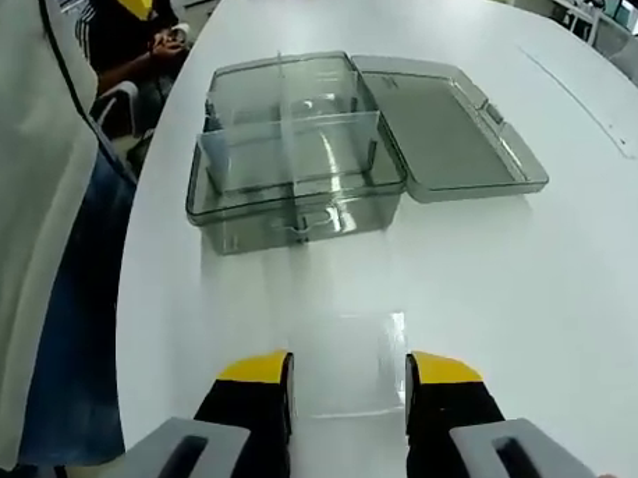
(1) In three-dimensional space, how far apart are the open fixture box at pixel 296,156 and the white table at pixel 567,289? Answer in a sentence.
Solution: The 3D distance between the open fixture box at pixel 296,156 and the white table at pixel 567,289 comes to 21.3 cm.
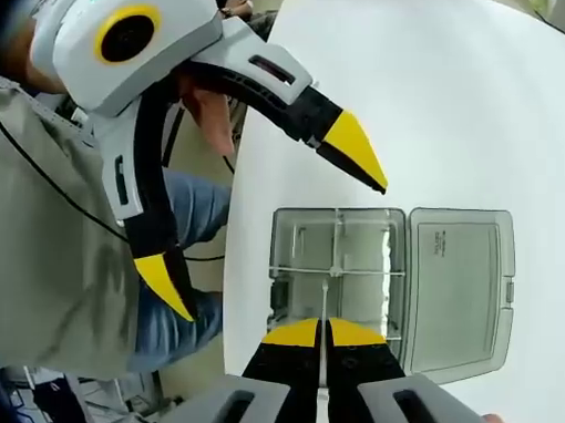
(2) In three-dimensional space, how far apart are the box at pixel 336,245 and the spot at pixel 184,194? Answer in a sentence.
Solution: The 3D distance between the box at pixel 336,245 and the spot at pixel 184,194 comes to 34.5 cm.
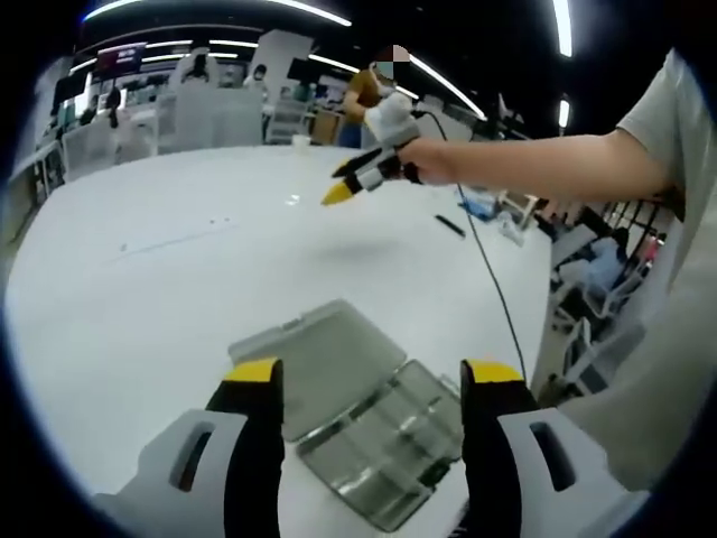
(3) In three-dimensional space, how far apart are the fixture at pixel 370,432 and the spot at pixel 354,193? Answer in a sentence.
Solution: The 3D distance between the fixture at pixel 370,432 and the spot at pixel 354,193 comes to 32.8 cm.
